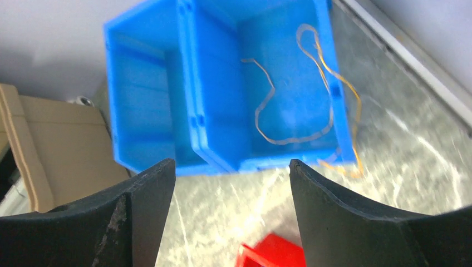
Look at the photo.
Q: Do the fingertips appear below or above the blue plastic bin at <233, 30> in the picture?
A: Below
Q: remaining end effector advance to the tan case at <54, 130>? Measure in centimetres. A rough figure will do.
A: 18 centimetres
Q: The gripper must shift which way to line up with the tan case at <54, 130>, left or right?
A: Left
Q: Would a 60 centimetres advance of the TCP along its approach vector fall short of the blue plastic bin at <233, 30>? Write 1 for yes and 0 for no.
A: 0
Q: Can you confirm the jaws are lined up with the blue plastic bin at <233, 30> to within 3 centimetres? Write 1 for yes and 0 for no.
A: 0
